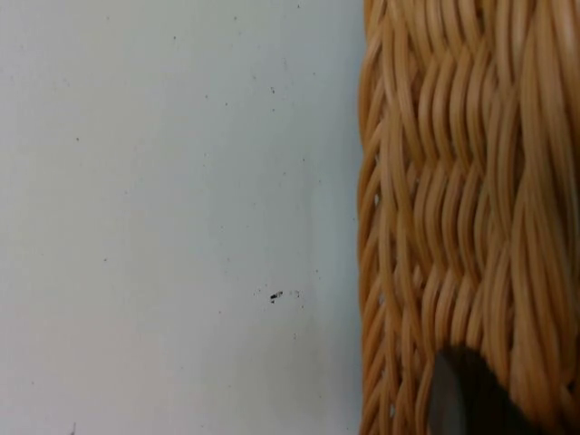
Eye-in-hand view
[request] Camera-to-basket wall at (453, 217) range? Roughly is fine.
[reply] 128 millimeters
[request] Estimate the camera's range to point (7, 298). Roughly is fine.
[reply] 179 millimeters
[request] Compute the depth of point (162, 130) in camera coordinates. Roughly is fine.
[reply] 211 millimeters
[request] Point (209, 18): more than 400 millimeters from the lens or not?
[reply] no
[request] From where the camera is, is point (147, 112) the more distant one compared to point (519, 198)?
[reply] yes
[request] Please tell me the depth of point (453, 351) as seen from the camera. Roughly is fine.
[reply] 115 millimeters
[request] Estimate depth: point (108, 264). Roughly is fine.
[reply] 201 millimeters
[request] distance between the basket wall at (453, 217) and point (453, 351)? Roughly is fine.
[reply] 31 millimeters
